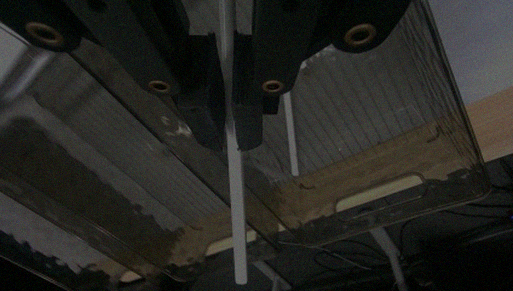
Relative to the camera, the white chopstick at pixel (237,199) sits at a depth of 126 mm.
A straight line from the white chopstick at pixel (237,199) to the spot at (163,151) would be 200 mm long.
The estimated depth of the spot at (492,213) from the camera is 1173 mm.
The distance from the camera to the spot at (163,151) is 300 mm.
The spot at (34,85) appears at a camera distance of 268 mm.
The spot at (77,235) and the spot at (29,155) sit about 98 mm from each other.
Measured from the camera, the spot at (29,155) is 263 mm away.
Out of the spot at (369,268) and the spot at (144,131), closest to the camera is the spot at (144,131).
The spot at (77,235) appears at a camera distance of 288 mm.
